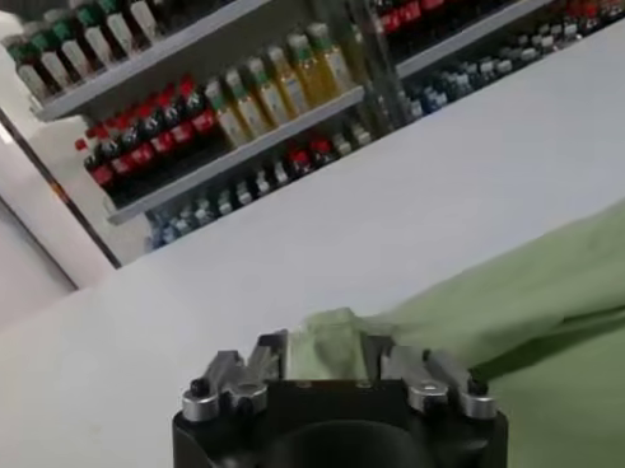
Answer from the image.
The real-world distance between the spot at pixel (x=494, y=43) and the shirt seen at (x=579, y=293) is approximately fifty-nine inches.
Of the shirt seen at (x=579, y=293) and the spot at pixel (x=65, y=32), the one with the larger depth is the spot at pixel (x=65, y=32).
A string stretched from the spot at pixel (x=50, y=346) to the spot at pixel (x=373, y=96) would measure forty inches.
The spot at pixel (x=336, y=290) appears at a camera distance of fifteen inches.
